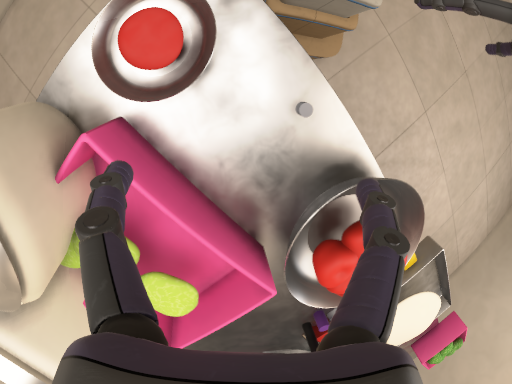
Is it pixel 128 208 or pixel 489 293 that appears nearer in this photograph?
pixel 128 208

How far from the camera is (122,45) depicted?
0.923ft

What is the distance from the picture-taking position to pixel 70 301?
1.122 ft

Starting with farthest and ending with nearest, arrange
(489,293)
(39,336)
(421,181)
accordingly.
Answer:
(489,293)
(421,181)
(39,336)

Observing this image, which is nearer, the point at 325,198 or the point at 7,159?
the point at 7,159

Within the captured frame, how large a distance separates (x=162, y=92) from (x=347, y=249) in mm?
404

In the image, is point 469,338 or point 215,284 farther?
point 469,338

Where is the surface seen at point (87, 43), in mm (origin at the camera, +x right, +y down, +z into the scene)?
(-291, -256, 299)

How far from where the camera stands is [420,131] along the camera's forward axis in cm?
142.2

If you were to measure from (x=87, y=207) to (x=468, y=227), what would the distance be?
10.499 feet

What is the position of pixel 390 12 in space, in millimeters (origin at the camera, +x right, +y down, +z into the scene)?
(810, -1081, 1043)

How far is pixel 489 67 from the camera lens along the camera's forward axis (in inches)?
49.21

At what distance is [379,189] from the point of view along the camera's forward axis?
0.413ft

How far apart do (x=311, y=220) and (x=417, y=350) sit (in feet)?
4.422

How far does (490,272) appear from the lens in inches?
77.39

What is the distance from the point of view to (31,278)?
0.683 ft

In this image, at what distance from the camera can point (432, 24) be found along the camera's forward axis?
3.551 feet

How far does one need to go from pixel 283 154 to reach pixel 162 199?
236 mm

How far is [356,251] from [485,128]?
2344 mm

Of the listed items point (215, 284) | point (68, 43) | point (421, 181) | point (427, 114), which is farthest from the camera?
point (421, 181)

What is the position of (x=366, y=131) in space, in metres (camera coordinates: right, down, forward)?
(0.675, -0.370, 1.367)

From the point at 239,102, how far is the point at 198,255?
32.4 cm

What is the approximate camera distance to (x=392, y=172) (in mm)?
1528
